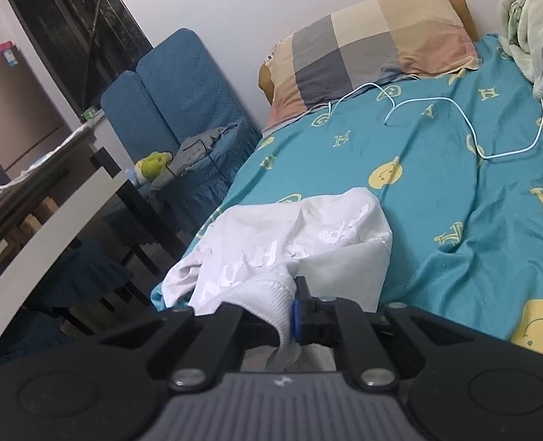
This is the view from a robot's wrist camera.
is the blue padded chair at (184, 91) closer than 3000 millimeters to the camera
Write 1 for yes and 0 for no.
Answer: 1
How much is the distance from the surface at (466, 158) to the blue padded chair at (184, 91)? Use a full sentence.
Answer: The actual distance between the surface at (466, 158) and the blue padded chair at (184, 91) is close to 1303 millimeters.
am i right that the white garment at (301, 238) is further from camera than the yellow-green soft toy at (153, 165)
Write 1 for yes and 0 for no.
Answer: 0
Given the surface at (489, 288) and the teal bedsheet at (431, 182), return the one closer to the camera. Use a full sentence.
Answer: From the camera's viewpoint, the closer of the surface at (489, 288) and the teal bedsheet at (431, 182) is the surface at (489, 288).
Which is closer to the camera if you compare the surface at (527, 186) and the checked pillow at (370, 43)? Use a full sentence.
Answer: In this photo, of the surface at (527, 186) and the checked pillow at (370, 43), the one closer to the camera is the surface at (527, 186).
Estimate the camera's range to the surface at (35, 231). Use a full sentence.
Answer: Seen from the camera, the surface at (35, 231) lies at a depth of 689 millimeters.
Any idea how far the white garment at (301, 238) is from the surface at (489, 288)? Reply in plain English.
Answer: Straight-line distance, the white garment at (301, 238) to the surface at (489, 288): 242 millimeters.
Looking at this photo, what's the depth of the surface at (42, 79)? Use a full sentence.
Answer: The photo places the surface at (42, 79) at a depth of 1678 millimeters.
